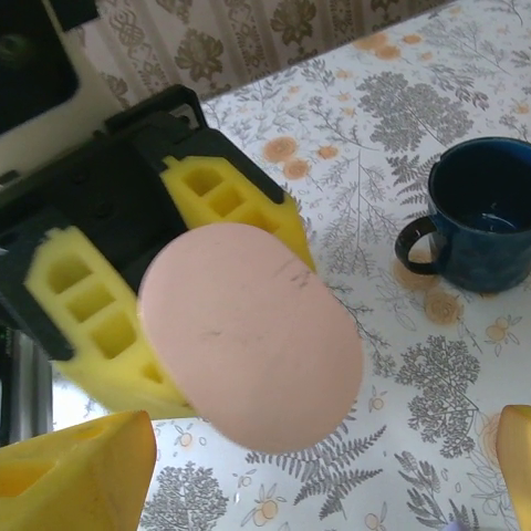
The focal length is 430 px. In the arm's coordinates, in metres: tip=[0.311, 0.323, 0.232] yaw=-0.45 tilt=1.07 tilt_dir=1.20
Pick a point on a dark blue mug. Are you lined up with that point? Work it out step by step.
Dark blue mug: pixel (495, 221)
Where the gripper would land, going straight down: (327, 431)
Gap right in the image ≈ 0.118 m
Gap up in the image ≈ 0.211 m
Image right, in the arm's axes = (cos(yaw), sin(yaw)) = (cos(-0.45), sin(-0.45)) = (0.900, -0.435)
Image up, in the arm's axes = (-sin(yaw), cos(yaw)) = (0.435, 0.900)
Move = gap right × image right + gap up × image up = 0.118 × (0.900, -0.435) + 0.211 × (0.435, 0.900) = (0.198, 0.139) m
New position = tip + move = (0.311, 0.323) + (0.198, 0.139) = (0.509, 0.462) m
Length of the move = √(0.198² + 0.139²) = 0.242 m
Lined up (within 0.02 m)? 0.242 ≥ 0.02, so no
